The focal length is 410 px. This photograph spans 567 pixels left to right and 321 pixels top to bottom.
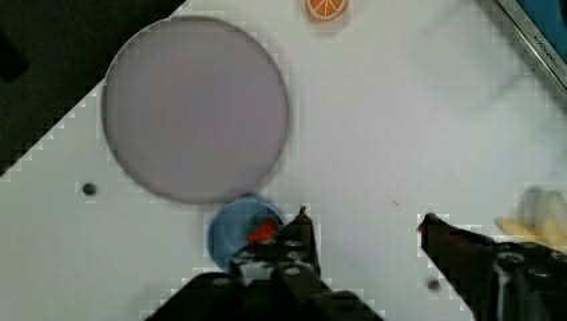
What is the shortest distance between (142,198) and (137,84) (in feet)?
0.502

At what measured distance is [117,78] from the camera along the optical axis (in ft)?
1.757

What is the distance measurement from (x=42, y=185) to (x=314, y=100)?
0.387 metres

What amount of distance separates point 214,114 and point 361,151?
20.7 cm

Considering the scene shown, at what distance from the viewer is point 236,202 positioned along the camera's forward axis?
1.808ft

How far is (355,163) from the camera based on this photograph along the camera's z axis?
1.876 feet

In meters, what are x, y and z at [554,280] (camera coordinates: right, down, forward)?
(0.070, 0.033, 0.110)

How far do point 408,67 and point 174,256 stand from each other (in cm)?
41.4

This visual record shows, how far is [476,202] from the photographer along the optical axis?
0.578 m

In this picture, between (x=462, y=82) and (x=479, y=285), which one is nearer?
(x=479, y=285)

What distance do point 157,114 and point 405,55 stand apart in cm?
34.8

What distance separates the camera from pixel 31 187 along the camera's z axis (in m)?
0.559

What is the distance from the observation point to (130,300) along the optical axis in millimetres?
562

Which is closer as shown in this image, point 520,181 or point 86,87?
point 520,181

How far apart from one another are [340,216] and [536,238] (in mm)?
279

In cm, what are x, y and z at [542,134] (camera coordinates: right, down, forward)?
(35.6, -3.1, 58.3)

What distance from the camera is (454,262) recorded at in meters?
0.154

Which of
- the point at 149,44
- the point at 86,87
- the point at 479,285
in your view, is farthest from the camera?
the point at 86,87

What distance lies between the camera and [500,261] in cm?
12.6

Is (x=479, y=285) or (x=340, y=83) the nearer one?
(x=479, y=285)

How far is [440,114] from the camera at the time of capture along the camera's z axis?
57.6 cm

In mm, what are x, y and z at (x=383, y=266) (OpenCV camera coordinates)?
(130, 153, 572)

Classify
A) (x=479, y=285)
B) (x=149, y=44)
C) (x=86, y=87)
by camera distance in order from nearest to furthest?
1. (x=479, y=285)
2. (x=149, y=44)
3. (x=86, y=87)
